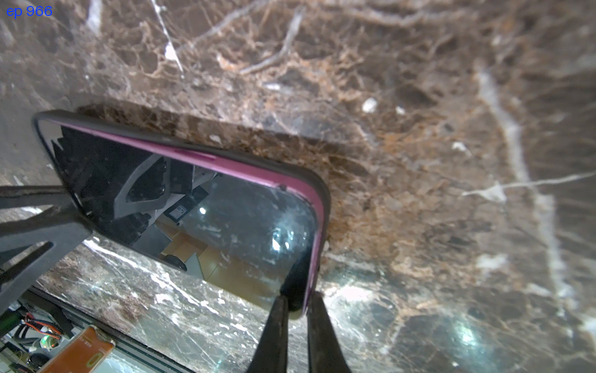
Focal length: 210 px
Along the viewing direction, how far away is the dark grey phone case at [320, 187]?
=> around 7.6 centimetres
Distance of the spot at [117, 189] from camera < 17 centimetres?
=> yes
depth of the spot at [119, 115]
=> around 9.8 centimetres
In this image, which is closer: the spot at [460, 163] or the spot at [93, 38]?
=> the spot at [460, 163]
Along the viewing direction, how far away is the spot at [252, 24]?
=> around 6.5 centimetres
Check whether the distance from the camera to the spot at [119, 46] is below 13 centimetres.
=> yes
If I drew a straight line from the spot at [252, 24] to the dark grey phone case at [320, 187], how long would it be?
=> around 5.4 centimetres
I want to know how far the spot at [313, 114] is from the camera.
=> around 7.1 centimetres
